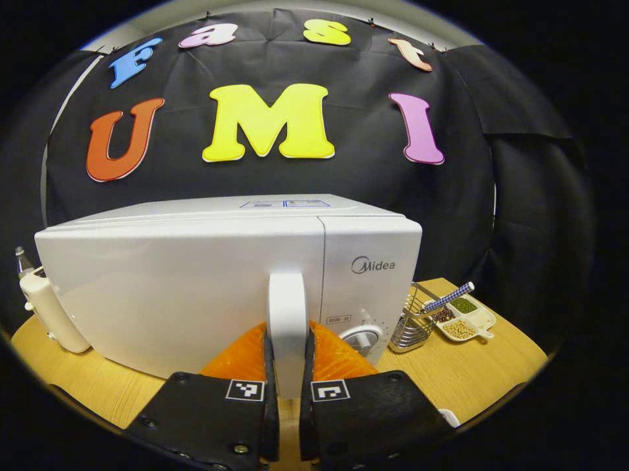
Q1. Give me the range from the camera to point <362, 95>. Reply in plain English.
A1. From the lens, point <362, 95> is about 472 millimetres away.

Q2. How far from the camera would you say point <367, 278> is? Reply in plain English.
A2. Looking through the camera, point <367, 278> is about 123 millimetres away.

Q3. Find out if point <278, 123> is farther than 300 millimetres from the camera
True or false?
A3. True

Q4. Quick one: point <211, 288> nearer the lens than point <322, 367>? True or false?
A4. False

Q5. Not the pixel distance, the real one: how far is point <211, 288> from point <322, 367>? Reply in plain English.
A5. The segment joining point <211, 288> and point <322, 367> has a length of 80 millimetres.

Q6. If I'm looking through this camera, how far away is point <244, 281>? Reply in plain English.
A6. Relative to the camera, point <244, 281> sits at a depth of 112 millimetres.

Q7. Estimate the distance between the camera and point <272, 371>. Reply in plain English.
A7. Along the camera's viewing axis, point <272, 371> is 75 millimetres out.

